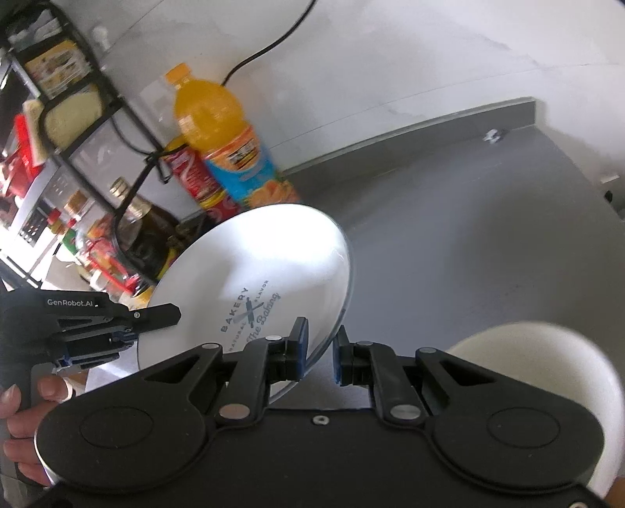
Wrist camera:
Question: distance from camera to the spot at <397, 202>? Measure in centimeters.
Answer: approx. 39.1 cm

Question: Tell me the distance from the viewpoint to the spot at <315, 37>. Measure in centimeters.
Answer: approx. 29.7 cm

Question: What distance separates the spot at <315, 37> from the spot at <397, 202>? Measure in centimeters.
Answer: approx. 25.6 cm

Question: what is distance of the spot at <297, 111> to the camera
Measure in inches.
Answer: approx. 15.2 in

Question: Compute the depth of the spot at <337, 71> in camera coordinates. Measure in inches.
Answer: approx. 13.3 in

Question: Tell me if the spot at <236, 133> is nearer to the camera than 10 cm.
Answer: no

